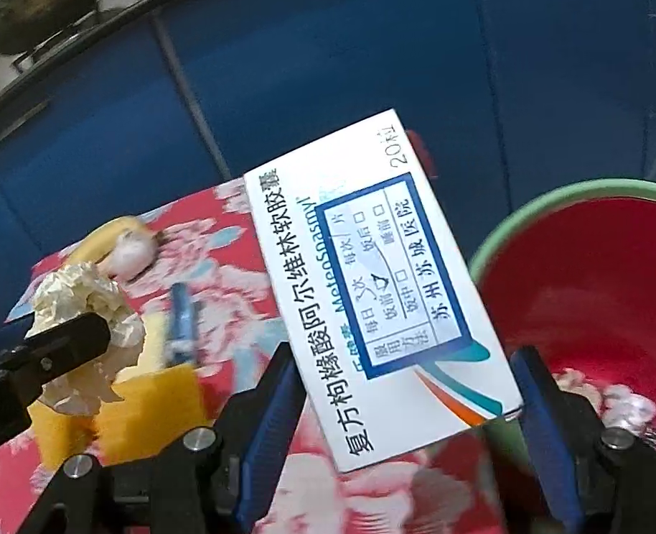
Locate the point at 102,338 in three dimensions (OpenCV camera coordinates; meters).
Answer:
(-0.100, 0.032, 0.174)

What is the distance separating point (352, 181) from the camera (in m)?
0.117

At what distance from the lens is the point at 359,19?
0.563m

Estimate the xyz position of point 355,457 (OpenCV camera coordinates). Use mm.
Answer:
(5, 47, 102)

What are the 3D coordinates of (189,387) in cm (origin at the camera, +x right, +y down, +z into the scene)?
(-8.7, 7.3, 25.7)

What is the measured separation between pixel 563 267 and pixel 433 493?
23.8cm

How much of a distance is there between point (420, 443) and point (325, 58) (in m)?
0.602

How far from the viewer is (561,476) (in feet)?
0.229

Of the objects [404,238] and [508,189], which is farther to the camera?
[508,189]

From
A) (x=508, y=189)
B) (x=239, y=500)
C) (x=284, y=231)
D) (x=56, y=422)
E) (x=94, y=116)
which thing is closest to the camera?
(x=239, y=500)

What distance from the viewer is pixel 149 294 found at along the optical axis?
0.397 m

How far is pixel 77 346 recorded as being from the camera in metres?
0.160

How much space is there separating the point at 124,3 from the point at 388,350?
1135mm

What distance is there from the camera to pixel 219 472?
77 mm

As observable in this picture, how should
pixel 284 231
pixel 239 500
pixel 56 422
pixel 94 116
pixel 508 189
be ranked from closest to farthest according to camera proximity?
1. pixel 239 500
2. pixel 284 231
3. pixel 56 422
4. pixel 94 116
5. pixel 508 189

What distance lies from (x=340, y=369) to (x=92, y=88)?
63.8cm

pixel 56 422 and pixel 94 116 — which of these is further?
pixel 94 116

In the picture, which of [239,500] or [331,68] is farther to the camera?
[331,68]

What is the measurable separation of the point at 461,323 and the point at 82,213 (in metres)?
0.730

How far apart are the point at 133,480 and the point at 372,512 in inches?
5.78

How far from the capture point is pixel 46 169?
23.85 inches

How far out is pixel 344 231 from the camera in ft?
0.376

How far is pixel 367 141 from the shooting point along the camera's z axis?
118mm
